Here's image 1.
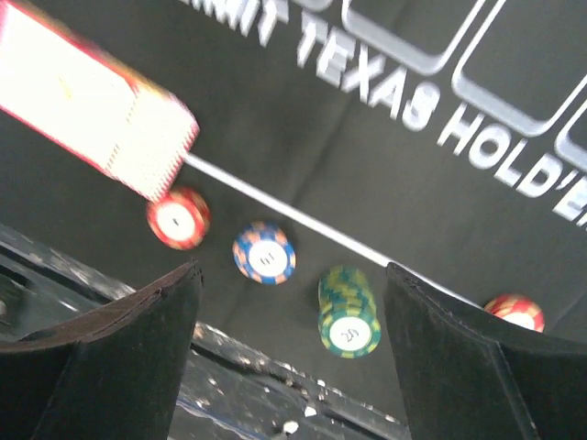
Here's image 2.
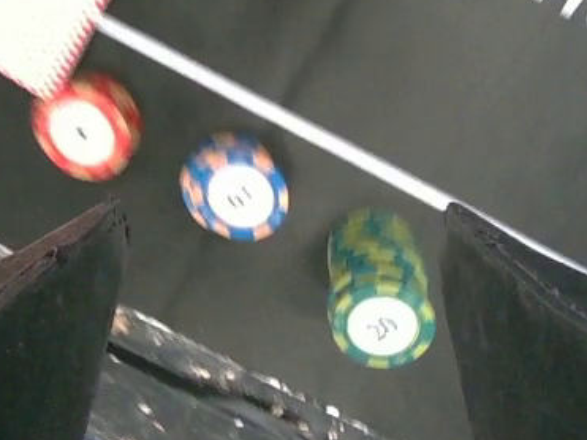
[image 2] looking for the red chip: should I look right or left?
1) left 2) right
1) left
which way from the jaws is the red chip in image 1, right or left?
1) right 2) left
2) left
